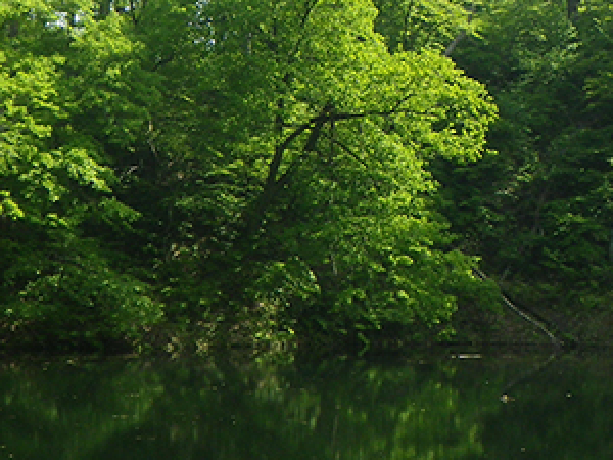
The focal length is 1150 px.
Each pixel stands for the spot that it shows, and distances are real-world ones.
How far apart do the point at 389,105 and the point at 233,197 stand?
14.4ft

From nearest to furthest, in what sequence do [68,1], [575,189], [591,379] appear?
[591,379]
[68,1]
[575,189]

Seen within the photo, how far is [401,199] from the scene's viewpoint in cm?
2591

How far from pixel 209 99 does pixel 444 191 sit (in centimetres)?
715

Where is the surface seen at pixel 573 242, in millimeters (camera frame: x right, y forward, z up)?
(6616, 29936, -310)

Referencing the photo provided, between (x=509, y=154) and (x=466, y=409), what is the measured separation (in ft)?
52.5

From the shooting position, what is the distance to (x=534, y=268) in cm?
3025

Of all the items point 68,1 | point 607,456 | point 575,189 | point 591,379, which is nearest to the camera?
point 607,456

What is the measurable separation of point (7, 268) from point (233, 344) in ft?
17.7

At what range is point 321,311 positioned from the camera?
2731 cm

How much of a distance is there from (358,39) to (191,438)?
15919 mm

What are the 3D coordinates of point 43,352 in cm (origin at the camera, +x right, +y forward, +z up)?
(-563, 2432, -264)

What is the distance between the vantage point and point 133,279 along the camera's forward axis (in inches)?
986

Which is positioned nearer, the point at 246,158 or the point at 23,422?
the point at 23,422

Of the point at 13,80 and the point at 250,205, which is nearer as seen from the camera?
the point at 13,80

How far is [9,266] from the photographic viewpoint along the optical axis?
81.9ft

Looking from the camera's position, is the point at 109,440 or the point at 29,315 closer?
the point at 109,440

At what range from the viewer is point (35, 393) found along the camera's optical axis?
57.8 feet

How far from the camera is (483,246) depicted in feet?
101

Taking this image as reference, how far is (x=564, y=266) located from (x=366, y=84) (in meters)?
7.47

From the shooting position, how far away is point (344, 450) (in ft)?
43.4

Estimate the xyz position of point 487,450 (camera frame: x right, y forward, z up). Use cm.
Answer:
(201, 1333, -249)

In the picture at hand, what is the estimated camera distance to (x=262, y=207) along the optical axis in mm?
27402
